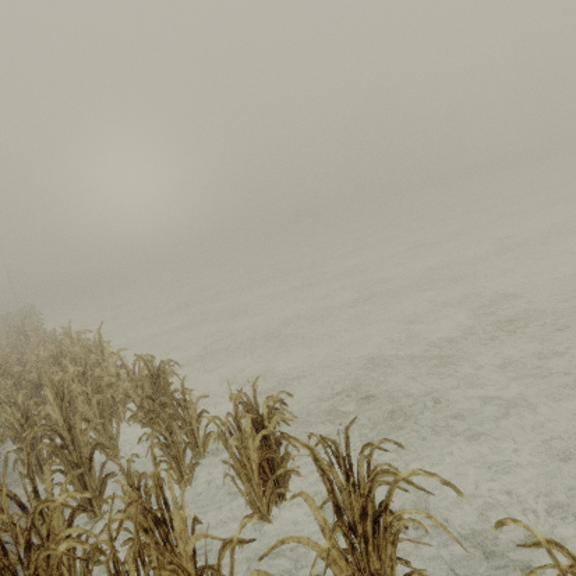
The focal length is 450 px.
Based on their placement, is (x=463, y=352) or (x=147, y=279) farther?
(x=147, y=279)

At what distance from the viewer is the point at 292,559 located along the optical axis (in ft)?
13.8

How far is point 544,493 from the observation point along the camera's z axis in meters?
4.34

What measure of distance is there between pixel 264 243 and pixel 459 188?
24272 mm

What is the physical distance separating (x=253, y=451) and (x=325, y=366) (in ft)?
15.3

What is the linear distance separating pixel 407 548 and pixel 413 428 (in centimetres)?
208

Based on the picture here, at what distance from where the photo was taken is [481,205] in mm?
28941

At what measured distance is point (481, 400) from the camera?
6.26m

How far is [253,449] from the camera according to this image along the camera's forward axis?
14.8ft

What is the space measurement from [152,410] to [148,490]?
3.08 m

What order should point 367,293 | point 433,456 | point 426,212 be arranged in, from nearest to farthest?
point 433,456, point 367,293, point 426,212

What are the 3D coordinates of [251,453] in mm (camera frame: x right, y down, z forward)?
(-383, 1725, 4511)

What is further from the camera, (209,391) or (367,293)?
(367,293)

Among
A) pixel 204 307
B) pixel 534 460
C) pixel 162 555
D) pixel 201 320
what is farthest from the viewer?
pixel 204 307

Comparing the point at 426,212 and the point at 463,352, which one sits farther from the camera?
the point at 426,212

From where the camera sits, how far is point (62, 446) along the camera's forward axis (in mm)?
5490

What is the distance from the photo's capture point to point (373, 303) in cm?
1289

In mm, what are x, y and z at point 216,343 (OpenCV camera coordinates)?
(-2143, 1685, 13085)
